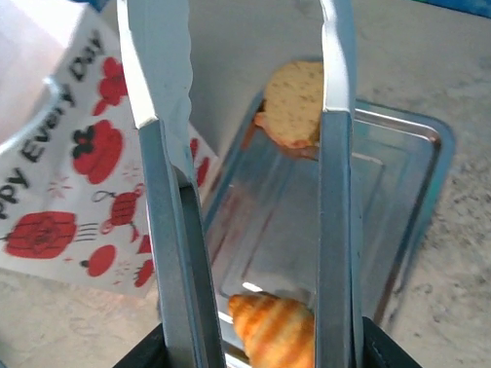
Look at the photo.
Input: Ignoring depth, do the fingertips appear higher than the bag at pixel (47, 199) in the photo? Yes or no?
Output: No.
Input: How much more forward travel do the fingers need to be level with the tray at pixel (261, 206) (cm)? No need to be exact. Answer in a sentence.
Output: The tray at pixel (261, 206) lies ahead of the gripper tips, along the gripper axis, by 36 centimeters.
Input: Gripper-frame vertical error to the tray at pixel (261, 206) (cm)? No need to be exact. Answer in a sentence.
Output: In the gripper's own frame, the vertical correction needed to align with the tray at pixel (261, 206) is 15 centimeters down.
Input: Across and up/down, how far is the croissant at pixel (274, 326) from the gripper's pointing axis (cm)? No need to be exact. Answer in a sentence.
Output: To center the croissant at pixel (274, 326) on the tool axis, the gripper moves 1 centimeter right and 21 centimeters down.
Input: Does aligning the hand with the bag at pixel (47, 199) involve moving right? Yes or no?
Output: no
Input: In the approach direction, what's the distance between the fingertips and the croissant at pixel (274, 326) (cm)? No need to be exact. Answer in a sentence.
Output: The forward offset of the croissant at pixel (274, 326) from the gripper's fingertips along the approach axis is 22 centimeters.
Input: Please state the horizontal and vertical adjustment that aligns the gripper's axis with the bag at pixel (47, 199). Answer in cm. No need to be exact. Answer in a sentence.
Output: The sideways and vertical offset from the gripper's axis to the bag at pixel (47, 199) is 18 centimeters left and 6 centimeters down.
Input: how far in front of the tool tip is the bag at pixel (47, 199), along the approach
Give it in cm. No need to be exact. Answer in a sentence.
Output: The axial distance from the jaws to the bag at pixel (47, 199) is 20 centimeters.
